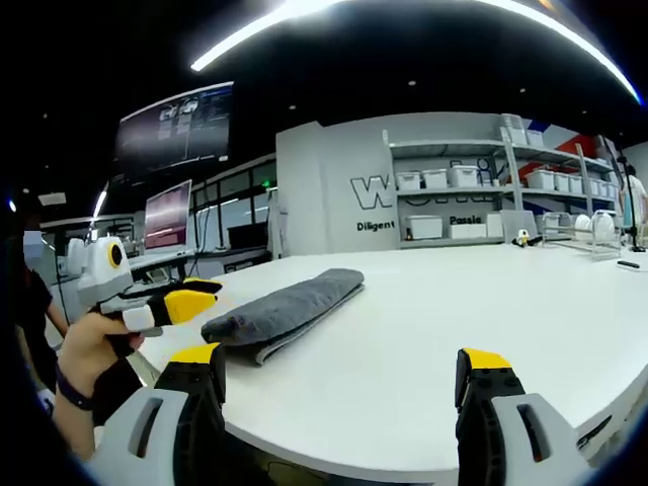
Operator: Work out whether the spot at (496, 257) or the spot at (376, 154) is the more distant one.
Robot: spot at (376, 154)
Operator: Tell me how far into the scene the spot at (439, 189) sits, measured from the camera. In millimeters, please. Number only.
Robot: 2115
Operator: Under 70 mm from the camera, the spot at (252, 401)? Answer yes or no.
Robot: No
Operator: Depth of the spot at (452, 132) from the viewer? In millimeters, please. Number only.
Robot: 2414
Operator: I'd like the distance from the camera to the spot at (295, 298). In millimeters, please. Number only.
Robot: 311
